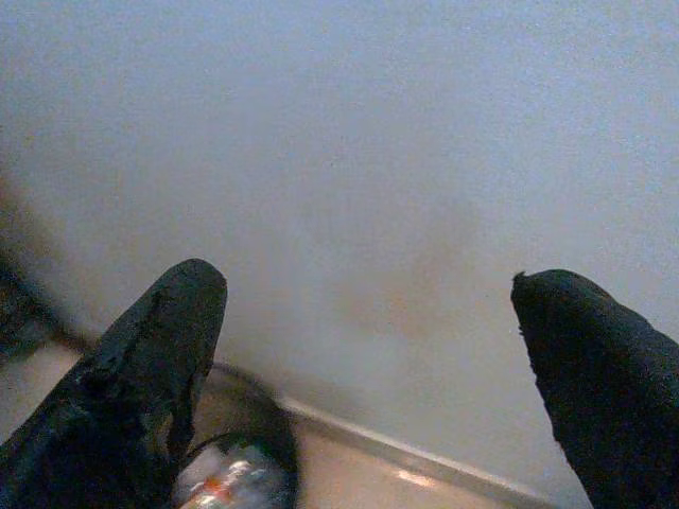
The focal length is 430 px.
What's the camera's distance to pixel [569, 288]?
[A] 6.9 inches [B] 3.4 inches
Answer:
[B]
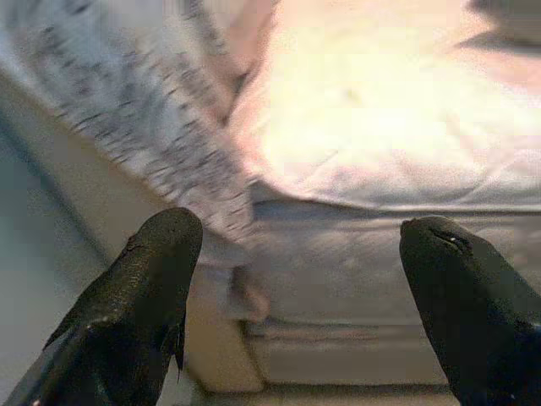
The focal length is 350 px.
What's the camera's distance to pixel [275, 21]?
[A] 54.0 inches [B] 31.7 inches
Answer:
[B]
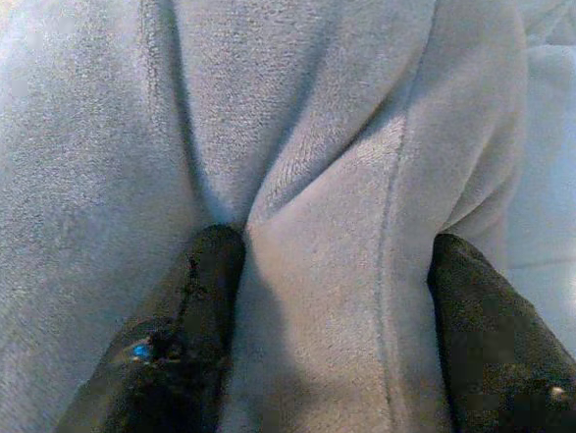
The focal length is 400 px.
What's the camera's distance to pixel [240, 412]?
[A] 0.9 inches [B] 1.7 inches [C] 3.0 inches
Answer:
[C]
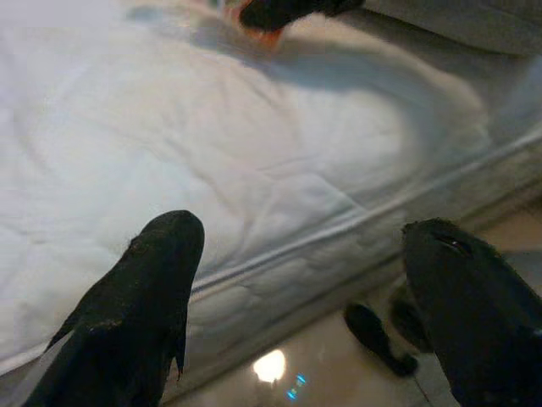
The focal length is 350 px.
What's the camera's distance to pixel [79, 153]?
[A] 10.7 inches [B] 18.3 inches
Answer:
[A]
